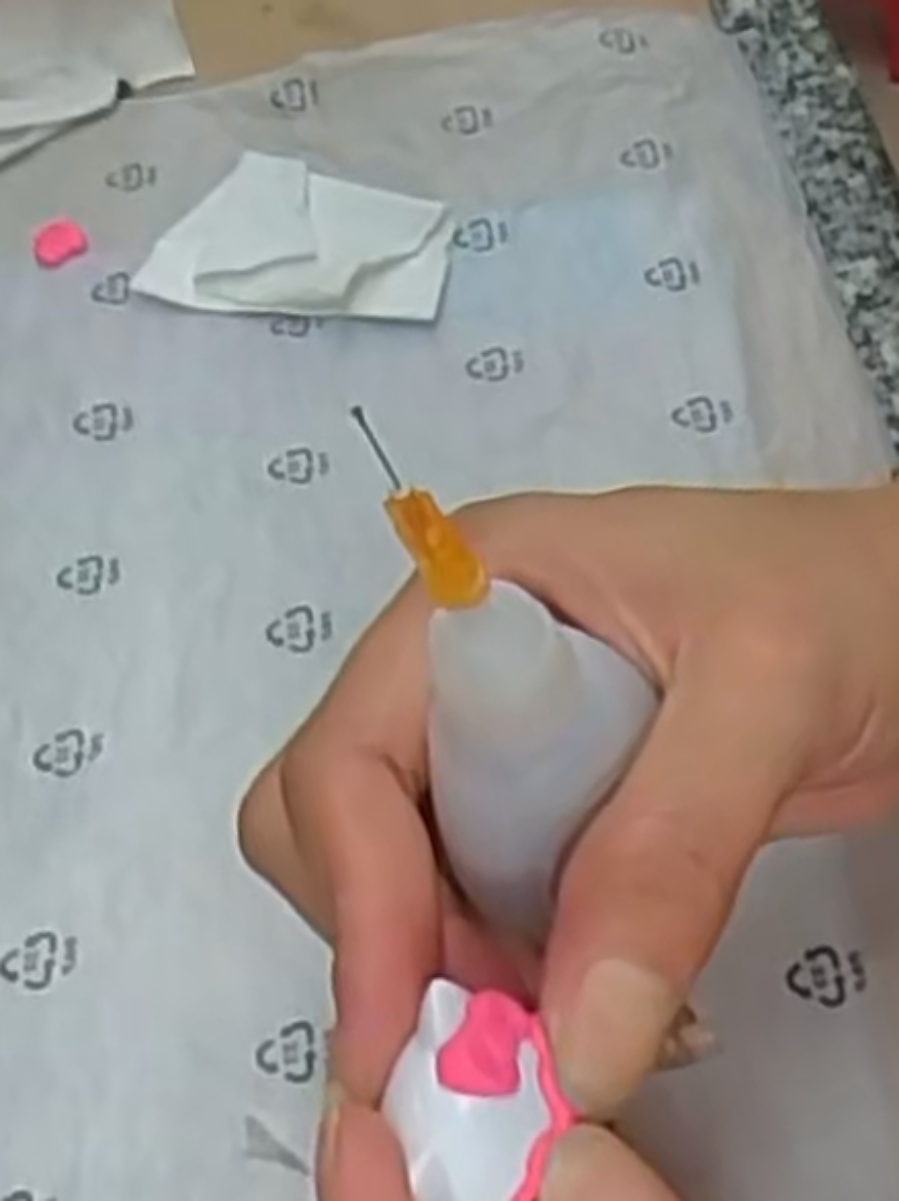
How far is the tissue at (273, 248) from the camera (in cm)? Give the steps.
Edges: (154, 244), (443, 291)
Real size: about 6.7 cm
Size in the image = sqrt((443 - 154)^2 + (291 - 244)^2) = 293 px
Focal length: about 1540 px
Depth = focal length * real size / size in the image = 1540 * 6.7 / 293 = 35.2 cm
